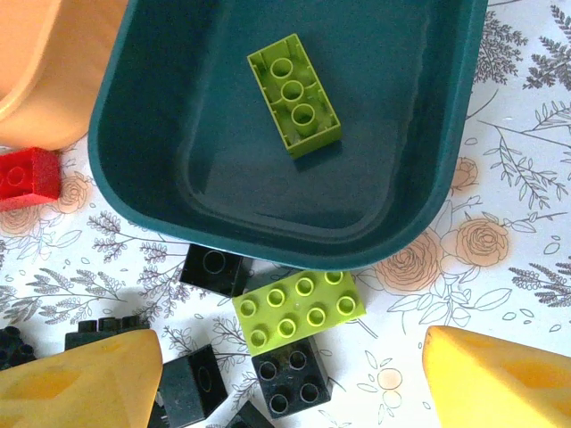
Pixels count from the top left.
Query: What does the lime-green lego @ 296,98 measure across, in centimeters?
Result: 3.1 cm
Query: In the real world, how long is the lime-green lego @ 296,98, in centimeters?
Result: 6.6 cm
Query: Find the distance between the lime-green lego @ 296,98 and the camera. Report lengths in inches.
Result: 7.6 in
